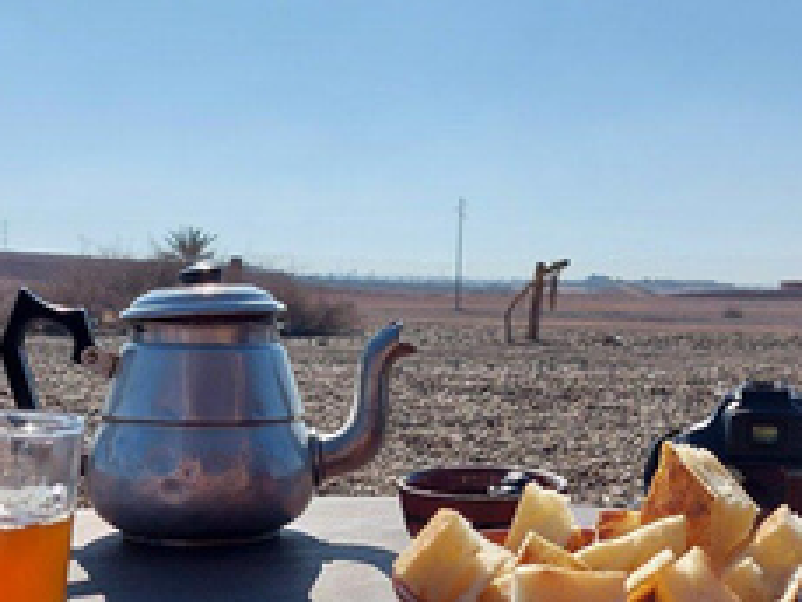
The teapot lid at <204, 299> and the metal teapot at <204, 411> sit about 6.0 centimeters from each other.
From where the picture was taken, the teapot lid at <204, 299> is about 86.2 centimeters away.
